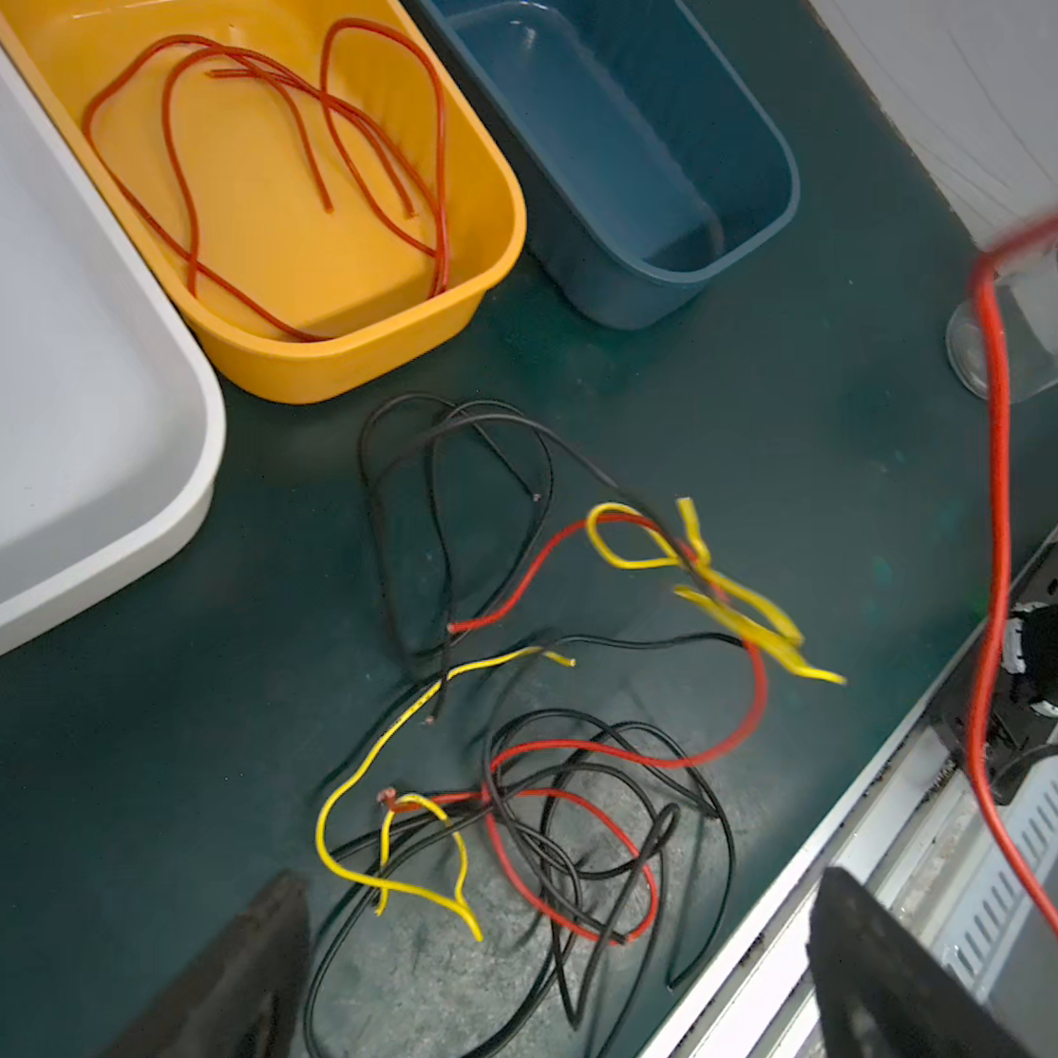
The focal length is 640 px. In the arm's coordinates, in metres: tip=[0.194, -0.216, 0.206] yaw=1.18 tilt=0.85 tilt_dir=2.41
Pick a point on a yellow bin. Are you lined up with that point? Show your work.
Yellow bin: at (324, 267)
Where the gripper would land if lowered straight down: (386, 828)
Gap right in the image: about -0.050 m
Gap up in the image: about 0.252 m
Image right, in the arm's axes = (cos(yaw), sin(yaw)) = (cos(1.18), sin(1.18)) = (0.381, 0.925)
Image up, in the arm's axes = (-sin(yaw), cos(yaw)) = (-0.925, 0.381)
Move = gap right * image right + gap up * image up = -0.050 * (0.381, 0.925) + 0.252 * (-0.925, 0.381) = (-0.252, 0.050) m
Goal = tip + move = (0.194, -0.216) + (-0.252, 0.050) = (-0.058, -0.166) m
Distance to move = sqrt((-0.252)^2 + 0.050^2) = 0.257 m
Lined up (within 0.02 m)? 0.257 >= 0.02, so no
